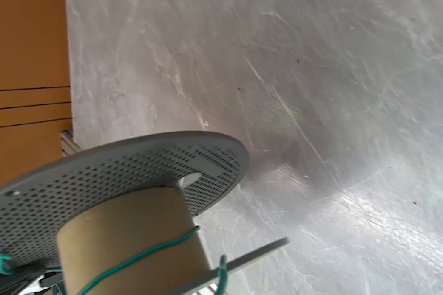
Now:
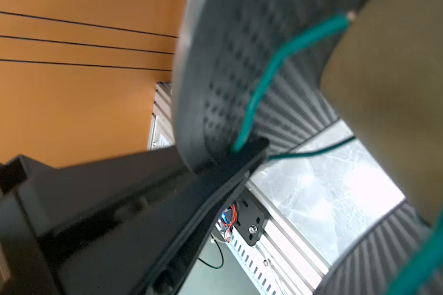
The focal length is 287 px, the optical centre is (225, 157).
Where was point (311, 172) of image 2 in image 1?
hidden
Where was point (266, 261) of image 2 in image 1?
hidden
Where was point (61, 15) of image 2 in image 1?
out of view
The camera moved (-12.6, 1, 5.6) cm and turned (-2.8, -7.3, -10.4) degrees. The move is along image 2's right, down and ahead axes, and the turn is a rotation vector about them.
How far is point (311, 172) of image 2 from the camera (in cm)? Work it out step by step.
Match in image 1: hidden, so can't triangulate
Depth by eye: about 36.4 cm
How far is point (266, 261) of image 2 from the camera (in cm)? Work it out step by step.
Match in image 1: hidden, so can't triangulate
Depth by eye: about 44.2 cm
